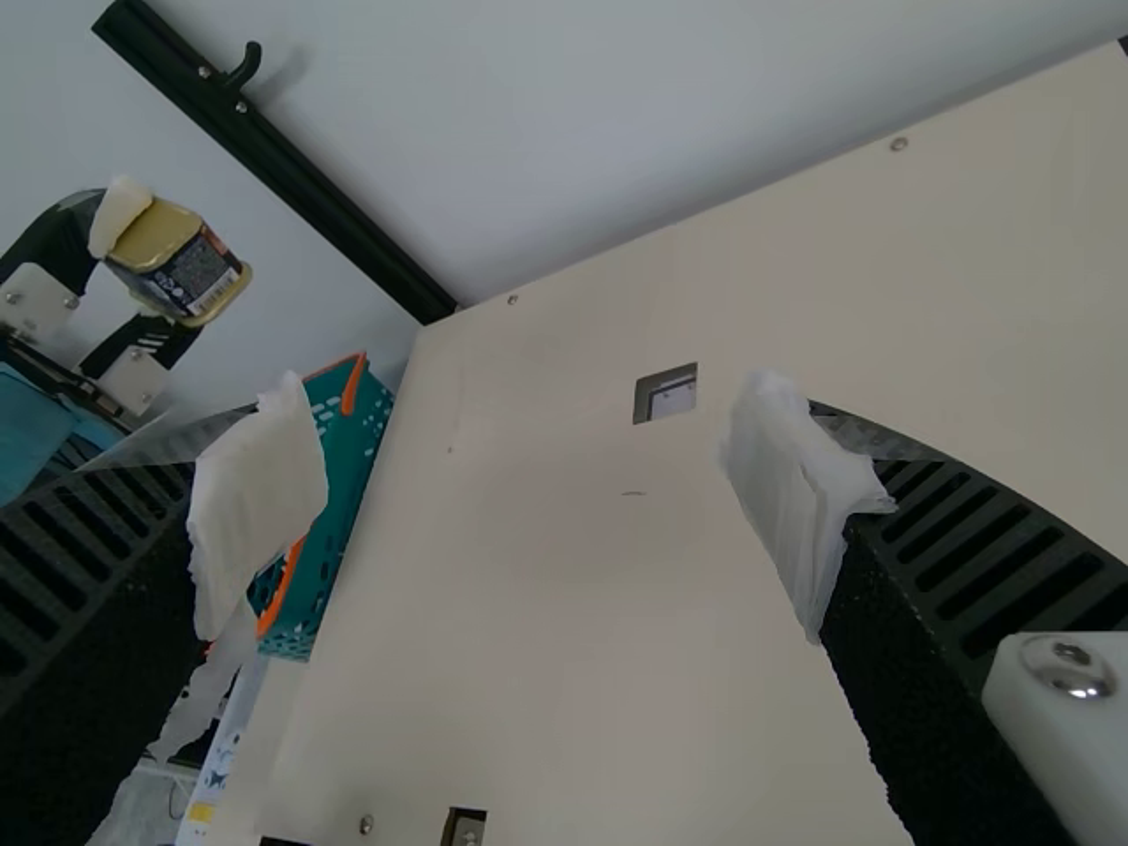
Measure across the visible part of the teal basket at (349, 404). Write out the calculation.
Physical size ≈ 36.9 cm
Opposite edges: (278, 655), (358, 355)
Apparent size = √((358 − 278)² + (655 − 355)²) = 310 px
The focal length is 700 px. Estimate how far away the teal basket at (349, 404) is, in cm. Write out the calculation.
Distance from the camera = focal length × physical size / apparent size = 700 × 36.9 / 310 = 83.3 cm
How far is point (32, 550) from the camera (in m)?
0.07
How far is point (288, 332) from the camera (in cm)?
104.5
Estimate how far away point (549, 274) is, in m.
0.88
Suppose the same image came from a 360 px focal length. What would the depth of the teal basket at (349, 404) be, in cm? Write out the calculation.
Distance from the camera = focal length × physical size / apparent size = 360 × 36.9 / 310 = 42.9 cm
